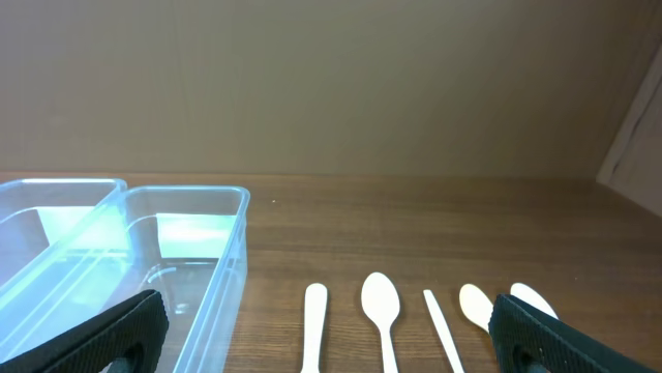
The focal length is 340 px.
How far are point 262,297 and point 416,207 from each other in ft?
0.940

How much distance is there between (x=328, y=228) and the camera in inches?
18.45

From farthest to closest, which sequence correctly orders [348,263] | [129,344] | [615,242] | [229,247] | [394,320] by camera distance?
[615,242], [348,263], [394,320], [229,247], [129,344]

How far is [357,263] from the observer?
0.400 m

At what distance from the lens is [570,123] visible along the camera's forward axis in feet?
1.961

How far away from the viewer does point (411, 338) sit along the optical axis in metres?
0.306

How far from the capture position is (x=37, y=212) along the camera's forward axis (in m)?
0.364

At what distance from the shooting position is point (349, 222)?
19.06 inches

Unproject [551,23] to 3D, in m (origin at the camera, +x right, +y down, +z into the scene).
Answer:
(0.350, -0.253, 0.520)

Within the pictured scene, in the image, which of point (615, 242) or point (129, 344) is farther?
point (615, 242)

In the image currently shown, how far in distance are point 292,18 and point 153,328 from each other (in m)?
0.511

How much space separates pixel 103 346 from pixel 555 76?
0.686 metres

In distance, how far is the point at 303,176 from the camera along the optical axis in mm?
624

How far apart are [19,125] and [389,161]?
659 millimetres

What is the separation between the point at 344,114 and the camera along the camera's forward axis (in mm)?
580

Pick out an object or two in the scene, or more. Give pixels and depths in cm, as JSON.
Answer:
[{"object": "spoons", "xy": [382, 305], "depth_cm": 33.8}]

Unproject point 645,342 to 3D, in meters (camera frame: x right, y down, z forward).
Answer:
(0.293, 0.144, 0.307)

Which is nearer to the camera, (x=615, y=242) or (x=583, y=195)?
(x=615, y=242)
